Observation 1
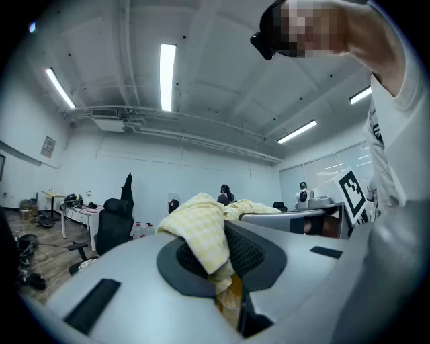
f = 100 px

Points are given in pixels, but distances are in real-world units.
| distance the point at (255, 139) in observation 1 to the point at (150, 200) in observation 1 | 3.6 m |
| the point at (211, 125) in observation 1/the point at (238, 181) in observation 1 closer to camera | The point at (211, 125) in observation 1 |
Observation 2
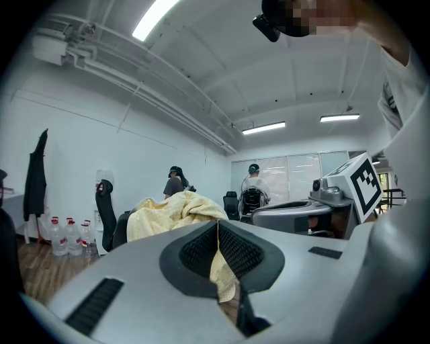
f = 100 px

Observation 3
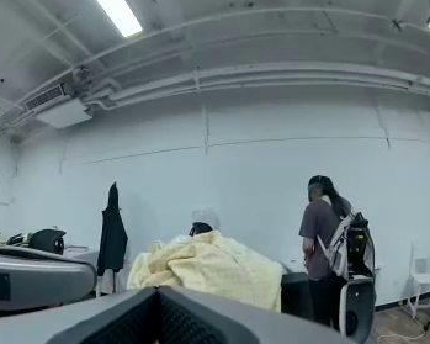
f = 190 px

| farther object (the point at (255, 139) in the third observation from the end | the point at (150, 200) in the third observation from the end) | The point at (255, 139) in the third observation from the end |
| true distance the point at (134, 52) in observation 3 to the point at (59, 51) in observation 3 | 1.0 m |
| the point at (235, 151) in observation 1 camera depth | 3.0 m |
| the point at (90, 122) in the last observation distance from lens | 2.6 m |
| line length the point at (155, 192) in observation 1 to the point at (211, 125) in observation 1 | 2.3 m |
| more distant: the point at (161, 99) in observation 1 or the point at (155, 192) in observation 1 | The point at (155, 192) in observation 1 |
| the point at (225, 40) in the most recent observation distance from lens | 2.0 m |
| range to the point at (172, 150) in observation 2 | 2.3 m |
